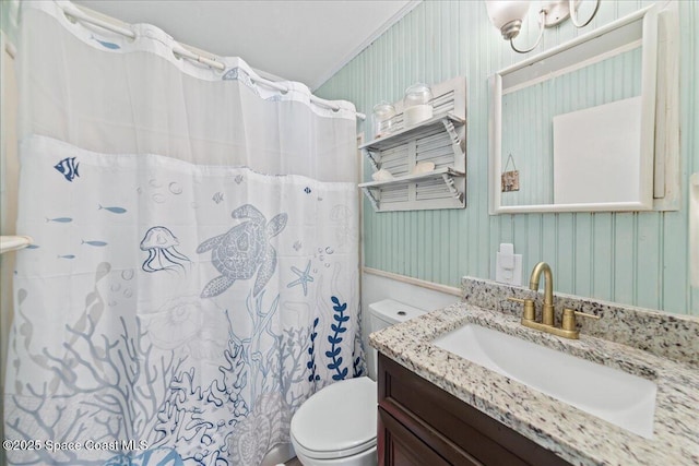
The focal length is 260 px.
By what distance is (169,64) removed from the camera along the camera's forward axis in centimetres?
108

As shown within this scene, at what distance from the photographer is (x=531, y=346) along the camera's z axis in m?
0.82

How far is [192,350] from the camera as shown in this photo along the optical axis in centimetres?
116

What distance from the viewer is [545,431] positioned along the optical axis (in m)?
0.45

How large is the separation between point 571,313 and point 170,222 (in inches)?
59.2

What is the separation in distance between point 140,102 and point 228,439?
5.03ft

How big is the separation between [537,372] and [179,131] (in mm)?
1593

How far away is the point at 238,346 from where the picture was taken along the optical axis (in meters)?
1.25

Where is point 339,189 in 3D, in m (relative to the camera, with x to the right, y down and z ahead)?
(-0.06, -0.27, 1.61)

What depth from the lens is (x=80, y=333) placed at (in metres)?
0.95

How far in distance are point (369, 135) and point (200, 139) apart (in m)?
0.96

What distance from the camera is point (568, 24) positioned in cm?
87

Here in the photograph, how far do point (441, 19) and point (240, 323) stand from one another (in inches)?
67.9

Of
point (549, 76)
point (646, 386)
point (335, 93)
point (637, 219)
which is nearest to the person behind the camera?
point (646, 386)

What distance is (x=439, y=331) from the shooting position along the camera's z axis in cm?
87

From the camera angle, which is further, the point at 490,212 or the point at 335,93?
the point at 335,93

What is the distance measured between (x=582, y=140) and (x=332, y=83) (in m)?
1.63

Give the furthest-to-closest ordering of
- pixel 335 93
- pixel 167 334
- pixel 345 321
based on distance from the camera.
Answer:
pixel 335 93 > pixel 345 321 > pixel 167 334

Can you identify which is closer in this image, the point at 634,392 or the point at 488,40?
the point at 634,392

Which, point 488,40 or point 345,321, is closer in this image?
point 488,40

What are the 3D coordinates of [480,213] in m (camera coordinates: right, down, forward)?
(0.56, -0.08, 1.11)

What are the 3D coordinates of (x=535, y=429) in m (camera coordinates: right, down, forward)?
(0.33, 0.35, 0.46)

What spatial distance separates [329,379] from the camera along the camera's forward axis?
155cm
